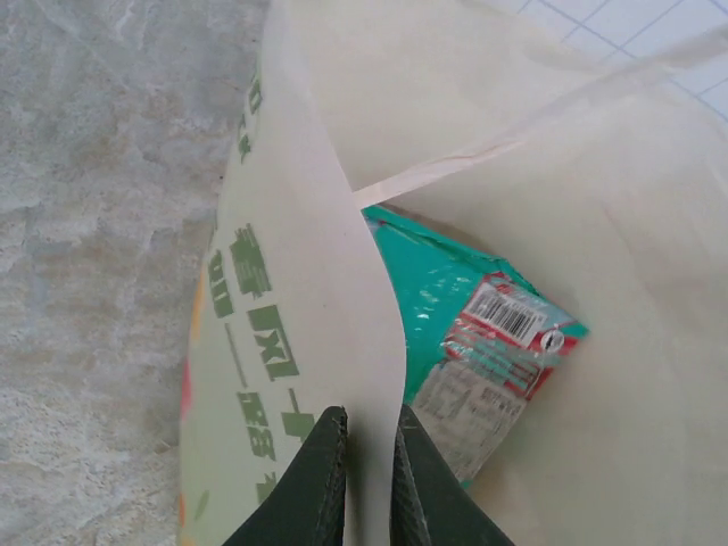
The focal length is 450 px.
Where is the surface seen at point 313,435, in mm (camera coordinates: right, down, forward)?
(-9, 28, 78)

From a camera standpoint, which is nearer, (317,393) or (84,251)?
(317,393)

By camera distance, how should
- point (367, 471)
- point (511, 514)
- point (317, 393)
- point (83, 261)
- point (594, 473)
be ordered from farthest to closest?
point (83, 261)
point (511, 514)
point (594, 473)
point (317, 393)
point (367, 471)

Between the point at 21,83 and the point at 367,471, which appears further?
the point at 21,83

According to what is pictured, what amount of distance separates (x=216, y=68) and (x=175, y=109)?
5.9 cm

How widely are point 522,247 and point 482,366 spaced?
0.08 m

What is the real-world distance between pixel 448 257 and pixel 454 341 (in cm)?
4.4

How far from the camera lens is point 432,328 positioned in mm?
205

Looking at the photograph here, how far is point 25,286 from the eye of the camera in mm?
270

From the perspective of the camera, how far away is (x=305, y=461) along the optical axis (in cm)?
6.9

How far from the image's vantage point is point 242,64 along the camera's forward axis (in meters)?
0.39

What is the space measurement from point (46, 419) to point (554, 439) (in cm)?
28.1

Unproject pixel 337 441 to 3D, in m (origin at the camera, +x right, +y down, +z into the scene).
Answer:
(-0.004, 0.029, 0.076)

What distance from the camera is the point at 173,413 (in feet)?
0.94

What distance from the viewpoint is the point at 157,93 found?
0.35m

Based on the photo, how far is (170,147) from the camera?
340 millimetres

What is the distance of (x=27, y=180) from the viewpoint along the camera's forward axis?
0.29 metres

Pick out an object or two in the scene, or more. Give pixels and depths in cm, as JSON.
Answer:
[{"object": "teal snack", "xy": [478, 330], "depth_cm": 20.8}]
